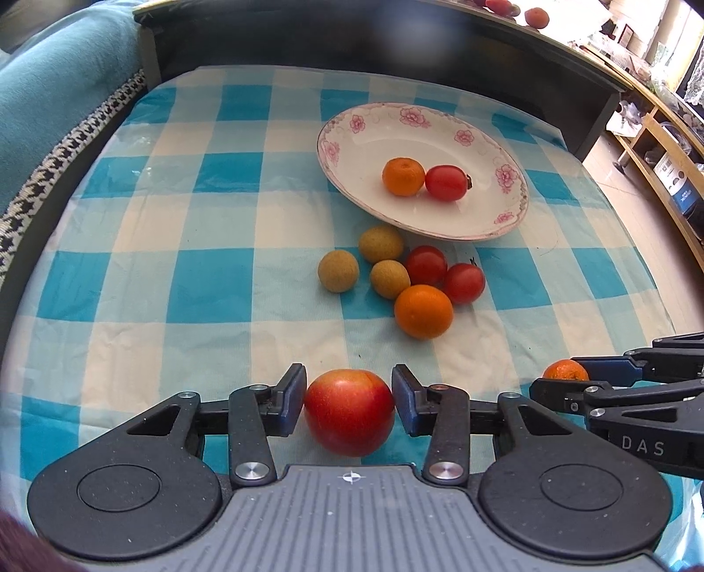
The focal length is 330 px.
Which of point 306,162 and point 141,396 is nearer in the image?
point 141,396

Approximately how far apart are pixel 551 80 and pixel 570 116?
0.265ft

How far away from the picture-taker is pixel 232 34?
0.810ft

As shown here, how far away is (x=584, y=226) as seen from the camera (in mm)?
281

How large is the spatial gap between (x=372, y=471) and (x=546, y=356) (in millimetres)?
199

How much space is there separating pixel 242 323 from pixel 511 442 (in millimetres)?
162

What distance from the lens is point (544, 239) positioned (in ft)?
0.87

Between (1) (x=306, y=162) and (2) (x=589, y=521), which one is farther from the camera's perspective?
(1) (x=306, y=162)

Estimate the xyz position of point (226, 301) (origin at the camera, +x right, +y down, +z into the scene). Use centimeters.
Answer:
(-7.8, 0.2, 19.6)

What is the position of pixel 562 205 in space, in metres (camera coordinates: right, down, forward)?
(0.228, -0.101, 0.292)

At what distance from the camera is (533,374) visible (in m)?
0.20

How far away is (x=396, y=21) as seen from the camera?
0.26m

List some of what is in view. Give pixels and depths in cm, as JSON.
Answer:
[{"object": "checked cloth", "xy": [175, 219], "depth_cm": 22.0}, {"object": "apple", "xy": [349, 411], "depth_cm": 12.3}, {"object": "flowered plate", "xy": [352, 145], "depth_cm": 27.4}]

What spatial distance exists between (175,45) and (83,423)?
36.7cm

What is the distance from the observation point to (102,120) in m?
0.24

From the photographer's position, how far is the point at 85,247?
0.19 meters

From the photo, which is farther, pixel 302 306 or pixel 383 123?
pixel 383 123

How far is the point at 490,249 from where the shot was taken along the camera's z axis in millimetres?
250
